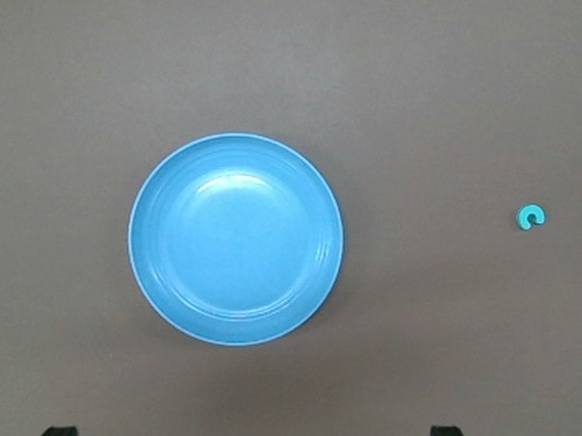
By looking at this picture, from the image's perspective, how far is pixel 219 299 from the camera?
1.873 ft

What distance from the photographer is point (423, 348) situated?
585 millimetres

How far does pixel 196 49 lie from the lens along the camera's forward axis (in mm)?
560

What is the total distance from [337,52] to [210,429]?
38.7cm

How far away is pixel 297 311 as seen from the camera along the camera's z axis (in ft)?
1.844

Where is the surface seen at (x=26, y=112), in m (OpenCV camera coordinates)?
(-0.251, -0.100, 0.562)

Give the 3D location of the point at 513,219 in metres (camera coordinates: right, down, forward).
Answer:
(0.217, 0.002, 0.576)

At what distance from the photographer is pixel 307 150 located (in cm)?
56.9

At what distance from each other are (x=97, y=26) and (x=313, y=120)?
0.221m

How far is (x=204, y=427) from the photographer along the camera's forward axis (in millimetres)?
588

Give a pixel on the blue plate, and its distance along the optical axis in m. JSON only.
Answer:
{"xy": [235, 237], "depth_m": 0.569}

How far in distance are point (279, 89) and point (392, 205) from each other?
0.510ft

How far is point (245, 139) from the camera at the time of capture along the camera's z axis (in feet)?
1.798

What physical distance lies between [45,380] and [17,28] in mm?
340

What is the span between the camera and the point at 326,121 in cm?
56.7
